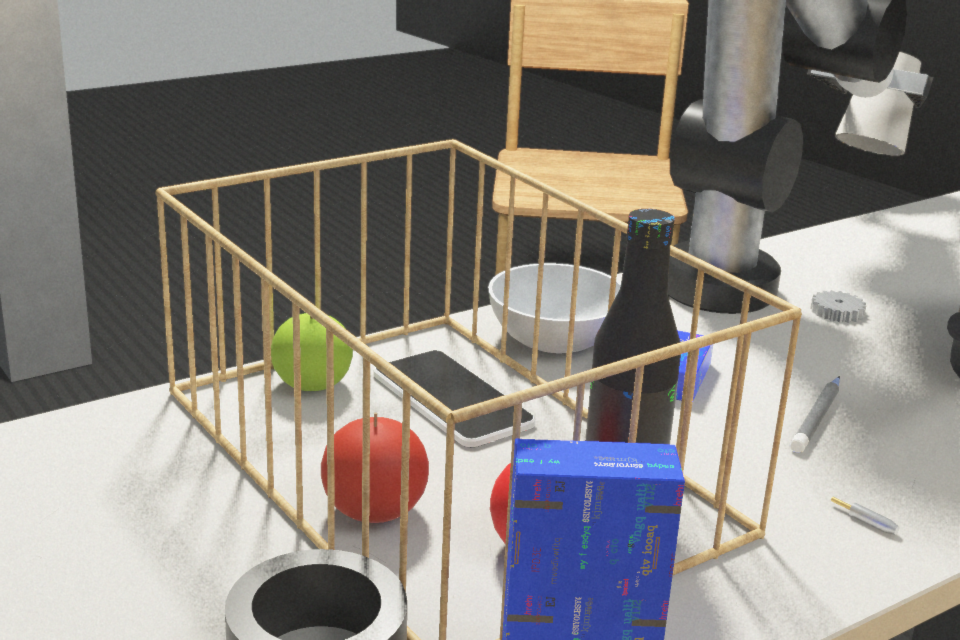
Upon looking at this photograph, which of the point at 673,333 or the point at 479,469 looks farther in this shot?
the point at 479,469

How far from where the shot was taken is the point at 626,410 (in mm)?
874

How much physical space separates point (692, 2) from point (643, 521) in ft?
14.91

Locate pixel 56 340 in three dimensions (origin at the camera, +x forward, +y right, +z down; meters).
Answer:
(2.995, -0.986, 0.048)

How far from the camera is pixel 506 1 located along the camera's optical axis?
5752 millimetres

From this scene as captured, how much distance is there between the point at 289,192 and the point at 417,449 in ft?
11.16

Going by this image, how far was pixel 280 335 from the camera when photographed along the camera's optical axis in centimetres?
106.5

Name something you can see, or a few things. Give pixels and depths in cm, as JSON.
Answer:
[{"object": "bowl", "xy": [553, 305], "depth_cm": 123.4}, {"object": "gear", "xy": [838, 306], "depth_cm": 126.7}]

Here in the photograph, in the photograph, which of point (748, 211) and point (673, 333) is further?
point (748, 211)

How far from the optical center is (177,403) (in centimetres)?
106.0

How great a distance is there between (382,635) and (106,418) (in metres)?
0.40

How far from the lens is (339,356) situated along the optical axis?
3.486 feet

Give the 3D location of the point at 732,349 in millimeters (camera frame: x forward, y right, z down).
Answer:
(1196, 235, 27)

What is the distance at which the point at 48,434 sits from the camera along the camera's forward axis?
1.01 metres

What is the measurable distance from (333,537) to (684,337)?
0.42 m

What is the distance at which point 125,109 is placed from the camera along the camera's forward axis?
497.5cm

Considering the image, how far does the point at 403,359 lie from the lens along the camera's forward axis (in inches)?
44.52

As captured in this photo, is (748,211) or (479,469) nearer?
(479,469)
